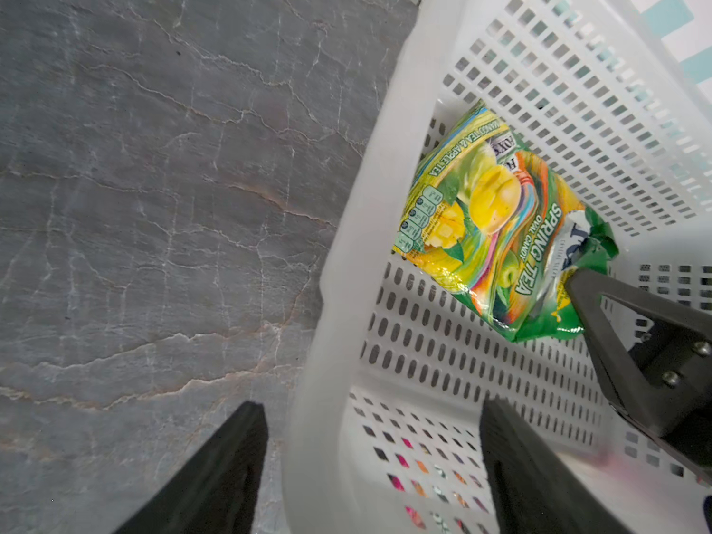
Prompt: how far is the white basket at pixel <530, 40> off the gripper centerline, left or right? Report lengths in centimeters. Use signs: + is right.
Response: 9.8

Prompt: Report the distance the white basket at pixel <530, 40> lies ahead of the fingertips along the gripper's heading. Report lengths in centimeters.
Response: 16.0

